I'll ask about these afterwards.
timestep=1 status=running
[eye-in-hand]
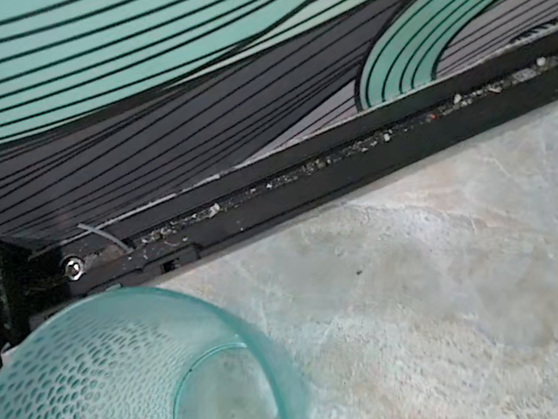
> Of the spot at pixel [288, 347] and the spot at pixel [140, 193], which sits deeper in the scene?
spot at pixel [140, 193]
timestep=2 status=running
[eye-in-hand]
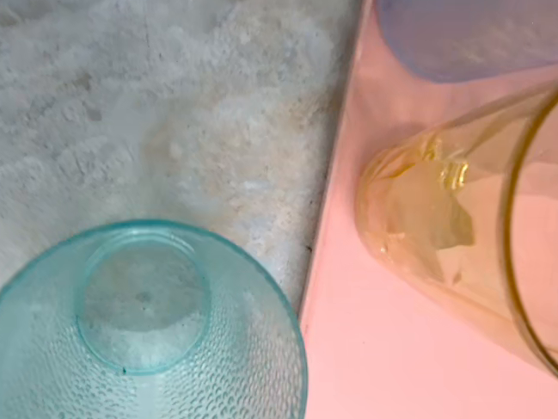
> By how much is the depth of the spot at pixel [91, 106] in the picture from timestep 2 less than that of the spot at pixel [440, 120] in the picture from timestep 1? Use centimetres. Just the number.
7.0
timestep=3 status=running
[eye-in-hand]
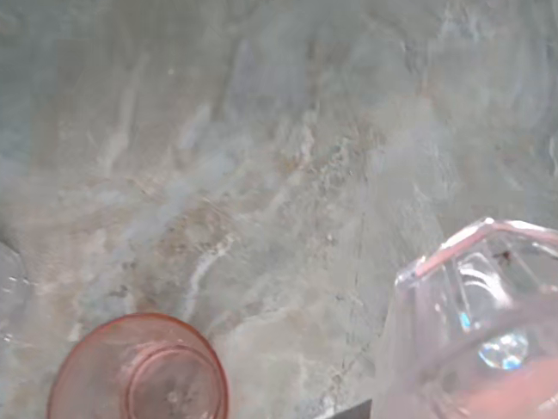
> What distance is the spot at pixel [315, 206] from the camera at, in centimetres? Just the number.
35.3
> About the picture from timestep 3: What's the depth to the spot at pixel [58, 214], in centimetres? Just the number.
35.8
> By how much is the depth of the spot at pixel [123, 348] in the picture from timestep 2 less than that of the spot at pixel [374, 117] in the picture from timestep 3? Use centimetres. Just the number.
11.0
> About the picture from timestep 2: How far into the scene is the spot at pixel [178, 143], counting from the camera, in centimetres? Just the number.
25.4
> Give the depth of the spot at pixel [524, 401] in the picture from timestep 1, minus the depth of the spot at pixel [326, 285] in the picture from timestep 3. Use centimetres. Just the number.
-10.7
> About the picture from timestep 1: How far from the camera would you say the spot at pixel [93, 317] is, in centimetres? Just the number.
15.9
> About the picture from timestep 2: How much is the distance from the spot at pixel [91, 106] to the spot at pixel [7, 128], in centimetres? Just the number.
3.2
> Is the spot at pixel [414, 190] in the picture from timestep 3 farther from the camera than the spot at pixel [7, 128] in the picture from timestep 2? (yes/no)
Yes
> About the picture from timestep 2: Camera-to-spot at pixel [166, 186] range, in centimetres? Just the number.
25.4
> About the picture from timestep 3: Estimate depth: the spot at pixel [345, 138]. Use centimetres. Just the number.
36.1
